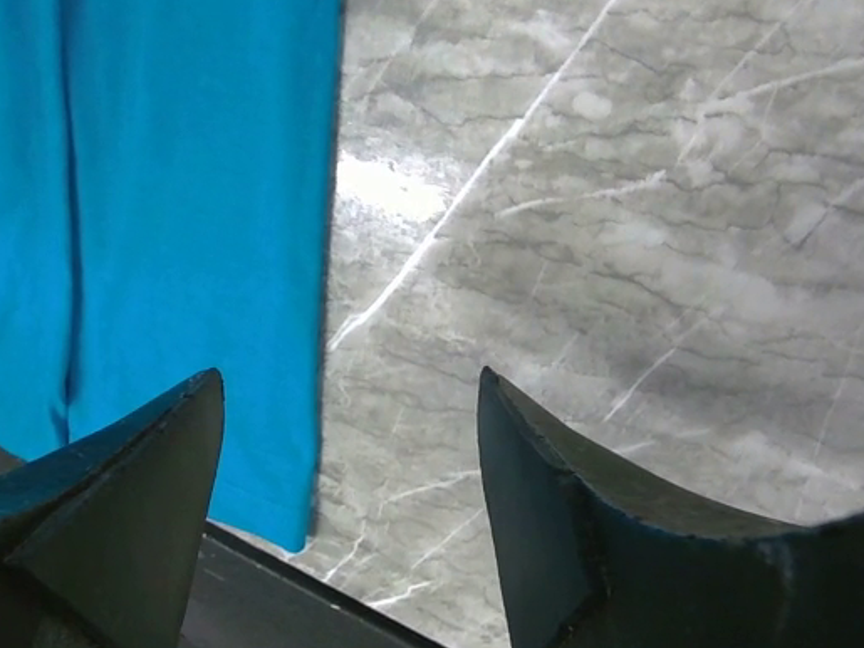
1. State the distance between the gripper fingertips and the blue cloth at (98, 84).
Roughly 15.8 centimetres
